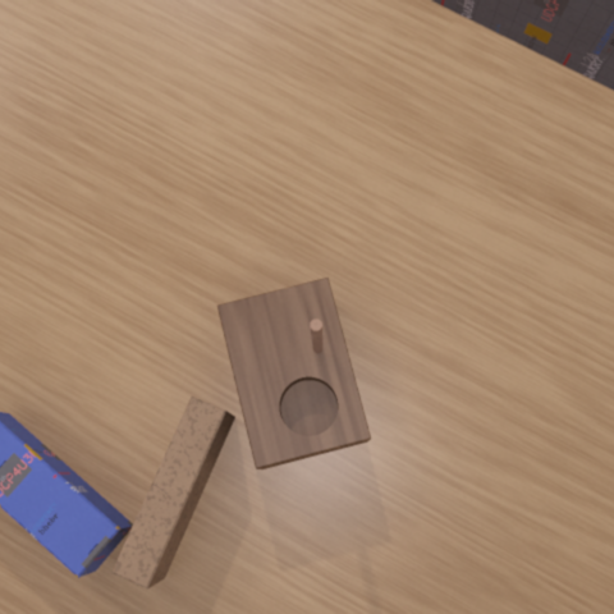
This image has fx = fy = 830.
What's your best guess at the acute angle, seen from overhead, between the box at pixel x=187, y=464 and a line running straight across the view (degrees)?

67

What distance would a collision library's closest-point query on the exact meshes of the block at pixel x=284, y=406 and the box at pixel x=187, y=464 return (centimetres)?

0.6

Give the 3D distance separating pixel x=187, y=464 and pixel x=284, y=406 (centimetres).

4.6

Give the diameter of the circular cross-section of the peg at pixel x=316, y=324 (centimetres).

0.4

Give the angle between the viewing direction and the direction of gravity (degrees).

12

